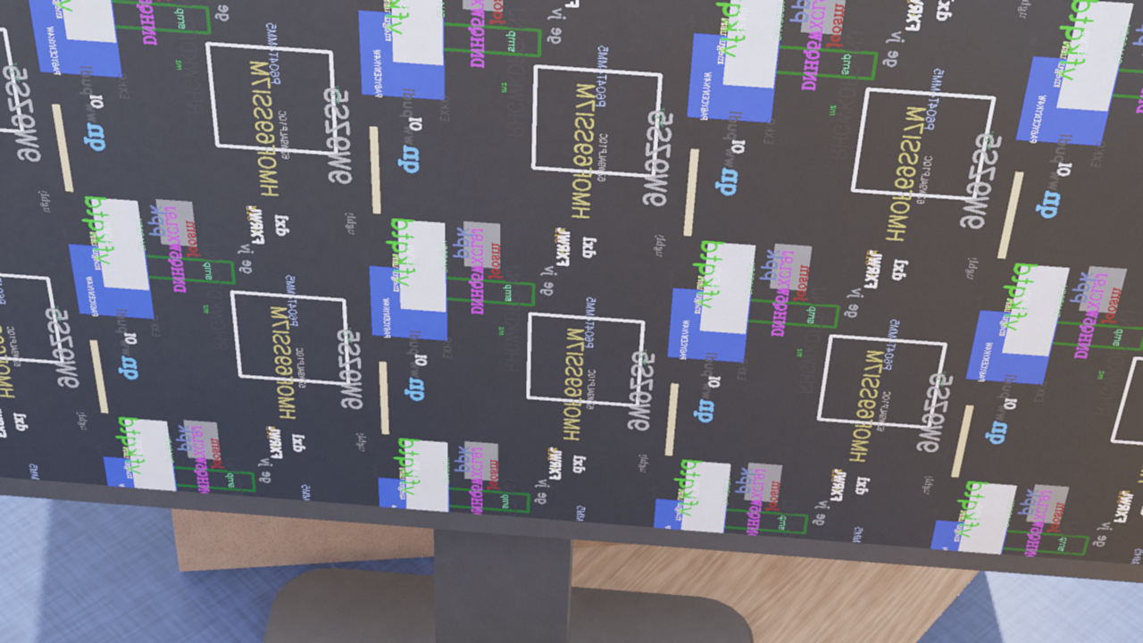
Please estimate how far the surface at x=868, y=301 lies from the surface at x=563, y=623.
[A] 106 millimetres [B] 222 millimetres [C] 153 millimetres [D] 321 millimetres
[B]
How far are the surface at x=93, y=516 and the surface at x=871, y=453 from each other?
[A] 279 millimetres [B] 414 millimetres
[B]
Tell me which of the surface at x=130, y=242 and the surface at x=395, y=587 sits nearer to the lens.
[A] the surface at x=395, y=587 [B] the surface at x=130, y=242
[B]
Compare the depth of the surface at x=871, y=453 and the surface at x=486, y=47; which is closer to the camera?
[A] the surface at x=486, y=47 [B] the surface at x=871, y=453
[A]
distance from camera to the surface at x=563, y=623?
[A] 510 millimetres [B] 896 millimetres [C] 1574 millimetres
[B]
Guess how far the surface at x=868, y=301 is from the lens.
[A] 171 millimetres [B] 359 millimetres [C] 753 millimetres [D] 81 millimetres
[C]
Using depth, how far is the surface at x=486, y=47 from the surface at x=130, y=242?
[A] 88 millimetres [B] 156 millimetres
[B]
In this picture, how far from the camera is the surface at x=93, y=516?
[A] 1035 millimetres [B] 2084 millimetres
[A]
